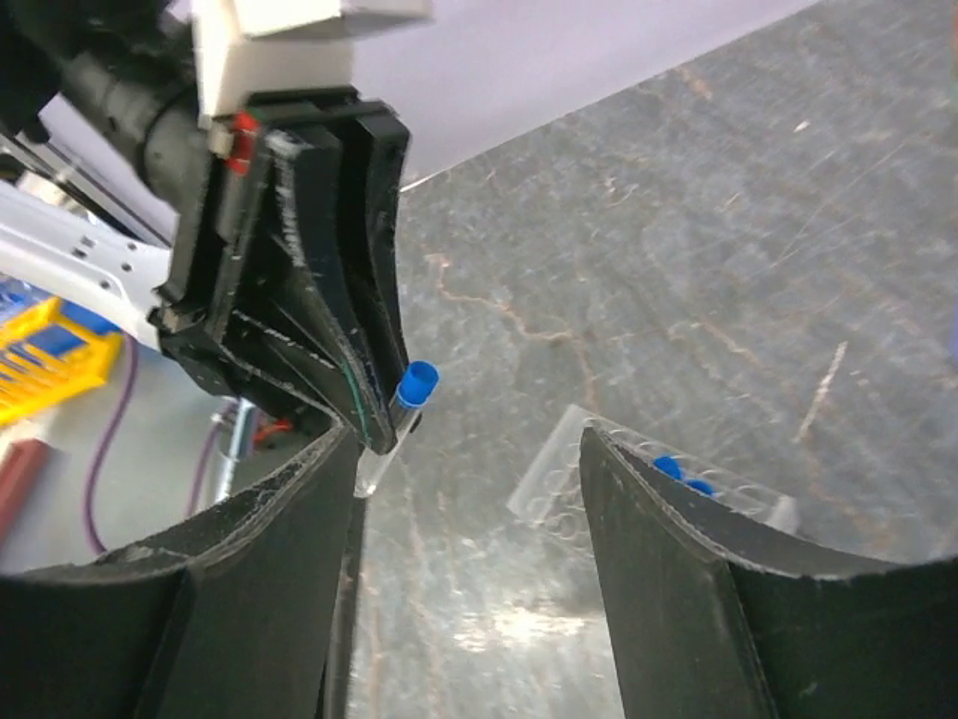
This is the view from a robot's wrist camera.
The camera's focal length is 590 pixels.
Should the hand be moved left or right to match up with the blue-capped tube at (421, 378)? -> Left.
Would moving the gripper 40 millimetres in its pointing direction leave it still before the blue-capped tube at (421, 378)? -> Yes.
